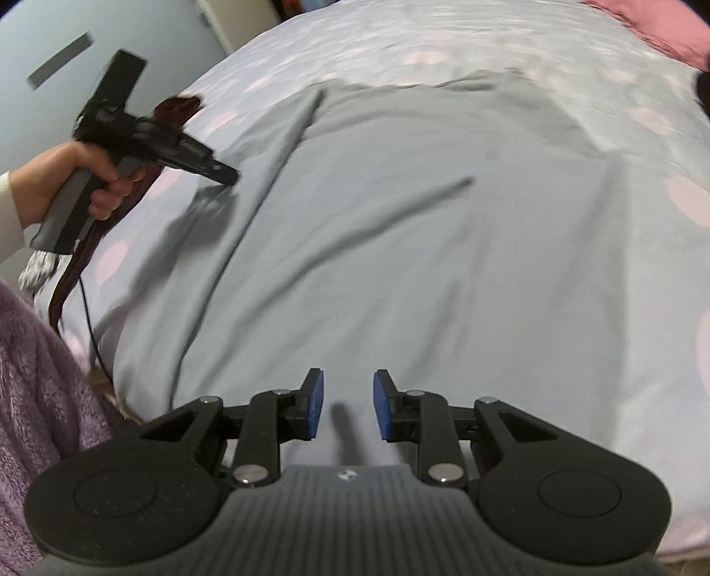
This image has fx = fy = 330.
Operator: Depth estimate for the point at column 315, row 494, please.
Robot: 0.049 meters
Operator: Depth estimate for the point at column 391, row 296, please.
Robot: 0.213 meters
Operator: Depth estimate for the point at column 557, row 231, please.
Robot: 0.203 meters
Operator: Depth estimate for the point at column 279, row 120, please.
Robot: 0.372 meters
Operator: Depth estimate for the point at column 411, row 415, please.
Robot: 0.096 meters
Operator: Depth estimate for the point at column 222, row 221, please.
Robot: 0.316 meters
